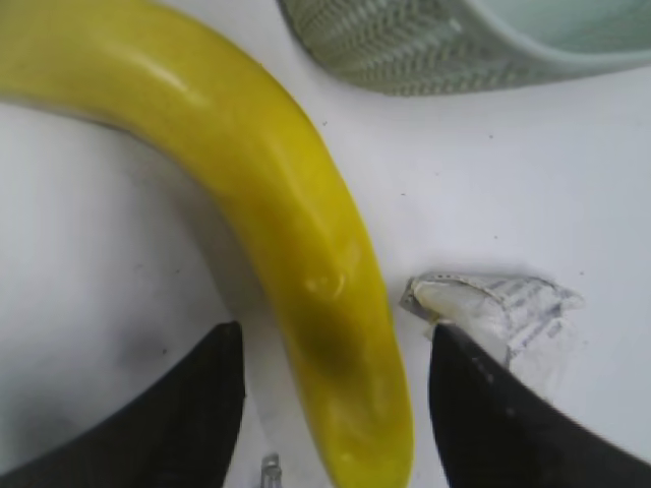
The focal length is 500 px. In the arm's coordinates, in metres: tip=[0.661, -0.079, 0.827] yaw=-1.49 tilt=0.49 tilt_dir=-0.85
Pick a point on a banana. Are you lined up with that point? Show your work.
Banana: pixel (305, 264)
Spot straight below the gripper: (309, 350)
Error right in the picture ≈ -0.002 m
Error up in the picture ≈ 0.024 m
Picture right, in the arm's axes = (cos(yaw), sin(yaw)) = (cos(-1.49), sin(-1.49)) = (0.081, -0.997)
Picture up, in the arm's axes = (-sin(yaw), cos(yaw)) = (0.997, 0.081)
Move = error right × picture right + error up × picture up = -0.002 × (0.081, -0.997) + 0.024 × (0.997, 0.081) = (0.024, 0.004) m
Goal = tip + move = (0.661, -0.079) + (0.024, 0.004) = (0.685, -0.075) m
Length of the move = √(0.024² + 0.004²) = 0.024 m
Lined up (within 0.02 m)? 0.024 ≥ 0.02, so no
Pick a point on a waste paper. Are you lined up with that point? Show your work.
Waste paper: pixel (499, 306)
Spot straight below the gripper: (309, 350)
Error right in the picture ≈ 0.057 m
Error up in the picture ≈ 0.009 m
Picture right, in the arm's axes = (cos(yaw), sin(yaw)) = (cos(-1.49), sin(-1.49)) = (0.081, -0.997)
Picture up, in the arm's axes = (-sin(yaw), cos(yaw)) = (0.997, 0.081)
Move = error right × picture right + error up × picture up = 0.057 × (0.081, -0.997) + 0.009 × (0.997, 0.081) = (0.014, -0.056) m
Goal = tip + move = (0.661, -0.079) + (0.014, -0.056) = (0.675, -0.135) m
Length of the move = √(0.014² + (-0.056)²) = 0.058 m
Lined up (within 0.02 m)? 0.058 ≥ 0.02, so no
